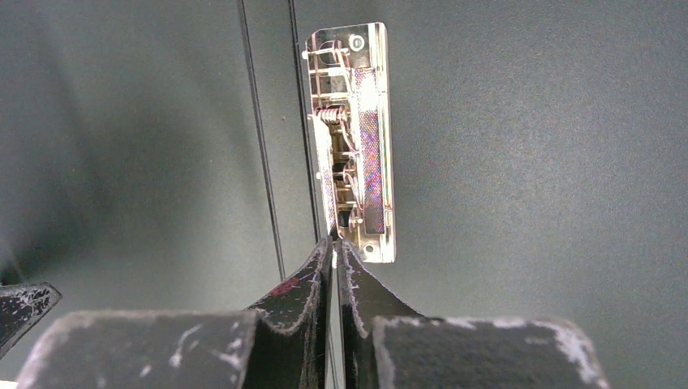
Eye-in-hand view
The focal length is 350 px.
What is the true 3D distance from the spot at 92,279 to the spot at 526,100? 246 mm
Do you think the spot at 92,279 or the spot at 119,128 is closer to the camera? the spot at 119,128
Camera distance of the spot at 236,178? 166 mm
